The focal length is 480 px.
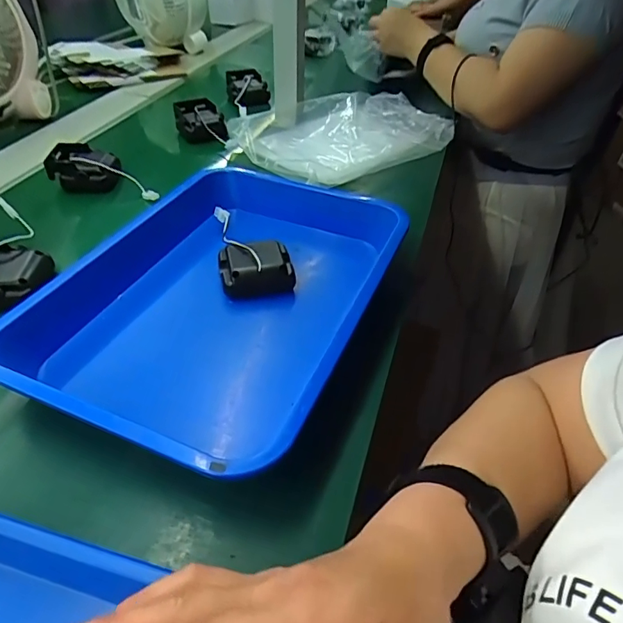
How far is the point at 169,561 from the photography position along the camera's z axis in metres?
0.297

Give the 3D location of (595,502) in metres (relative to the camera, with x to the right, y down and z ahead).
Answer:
(0.141, 0.095, 0.241)

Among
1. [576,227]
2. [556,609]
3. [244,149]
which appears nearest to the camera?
[556,609]

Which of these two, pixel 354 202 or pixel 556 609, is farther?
pixel 354 202

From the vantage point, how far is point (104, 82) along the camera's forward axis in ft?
3.053

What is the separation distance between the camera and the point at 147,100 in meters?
0.913

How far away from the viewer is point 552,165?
0.882 meters

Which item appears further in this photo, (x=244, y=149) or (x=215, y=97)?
(x=215, y=97)

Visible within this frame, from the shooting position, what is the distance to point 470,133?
0.848 metres

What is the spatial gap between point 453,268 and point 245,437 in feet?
2.575

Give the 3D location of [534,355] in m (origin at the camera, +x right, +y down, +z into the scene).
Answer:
(0.542, 0.107, 1.174)

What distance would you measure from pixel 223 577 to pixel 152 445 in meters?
0.119

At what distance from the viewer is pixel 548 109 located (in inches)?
29.47

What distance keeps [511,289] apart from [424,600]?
0.978 meters

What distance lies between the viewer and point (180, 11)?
1.066 meters

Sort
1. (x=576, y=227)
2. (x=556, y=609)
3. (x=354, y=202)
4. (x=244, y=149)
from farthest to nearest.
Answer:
(x=576, y=227) > (x=244, y=149) > (x=354, y=202) > (x=556, y=609)

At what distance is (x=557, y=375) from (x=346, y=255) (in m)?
0.269

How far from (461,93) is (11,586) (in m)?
0.849

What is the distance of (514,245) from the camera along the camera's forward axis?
993 mm

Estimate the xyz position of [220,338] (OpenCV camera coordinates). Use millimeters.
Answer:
(-82, 24, 431)

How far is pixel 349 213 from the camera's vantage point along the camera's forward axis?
0.557 m

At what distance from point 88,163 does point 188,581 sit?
582mm

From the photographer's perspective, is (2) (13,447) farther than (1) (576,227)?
No
